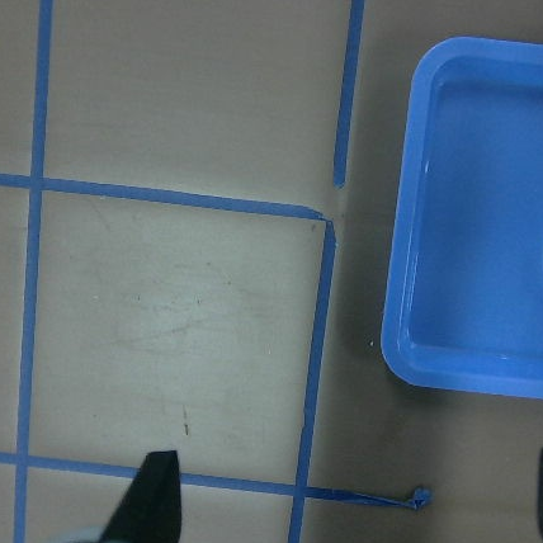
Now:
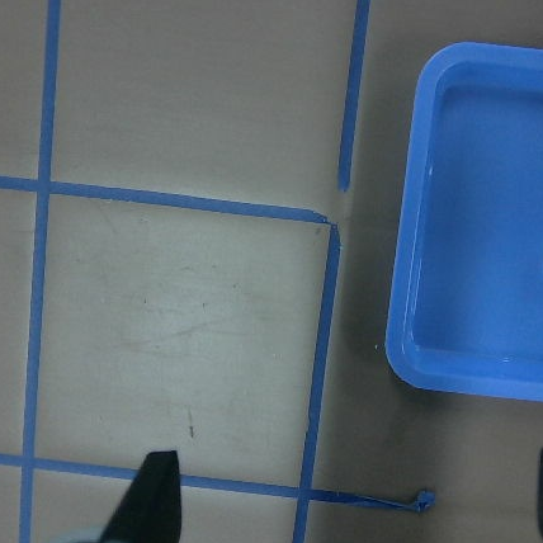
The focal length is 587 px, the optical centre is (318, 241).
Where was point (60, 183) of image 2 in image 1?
[53, 179]
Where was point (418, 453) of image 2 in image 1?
[414, 451]
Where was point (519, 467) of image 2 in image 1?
[516, 465]
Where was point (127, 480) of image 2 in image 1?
[123, 478]
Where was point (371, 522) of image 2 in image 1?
[367, 520]
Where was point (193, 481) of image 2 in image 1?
[188, 478]
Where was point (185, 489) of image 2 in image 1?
[183, 487]
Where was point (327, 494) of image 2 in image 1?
[323, 491]
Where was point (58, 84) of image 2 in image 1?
[51, 79]
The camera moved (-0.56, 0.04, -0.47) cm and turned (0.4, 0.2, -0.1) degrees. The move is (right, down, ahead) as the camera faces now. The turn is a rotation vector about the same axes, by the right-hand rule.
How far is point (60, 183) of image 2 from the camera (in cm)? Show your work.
In image 1: (53, 179)
Lens distortion: small
Without the rotation = (53, 179) rotated by (-0.4, -0.2, 0.1) degrees = (51, 183)
Disparity in x = 51 - 60 = -9 px, too small to triangulate
Depth by eye ≈ 48.1 cm
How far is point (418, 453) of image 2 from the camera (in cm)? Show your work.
In image 1: (414, 451)
Lens distortion: small
Without the rotation = (414, 451) rotated by (-0.4, -0.2, 0.1) degrees = (412, 456)
Disparity in x = 412 - 418 = -6 px, too small to triangulate
Depth by eye ≈ 50.4 cm
